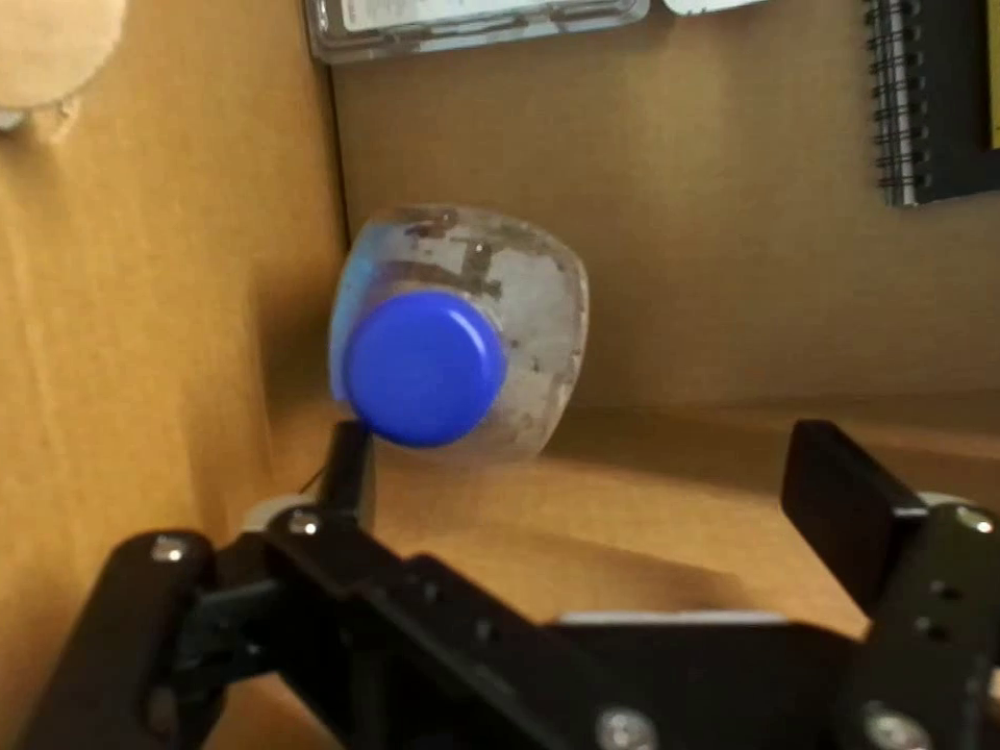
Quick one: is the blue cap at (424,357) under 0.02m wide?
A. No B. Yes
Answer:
A. No
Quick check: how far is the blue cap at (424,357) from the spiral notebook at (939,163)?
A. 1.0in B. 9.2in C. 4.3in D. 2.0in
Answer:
B. 9.2in
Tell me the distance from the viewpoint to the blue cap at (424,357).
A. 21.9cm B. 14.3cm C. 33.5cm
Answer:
B. 14.3cm
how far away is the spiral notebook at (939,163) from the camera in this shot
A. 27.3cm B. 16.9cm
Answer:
A. 27.3cm
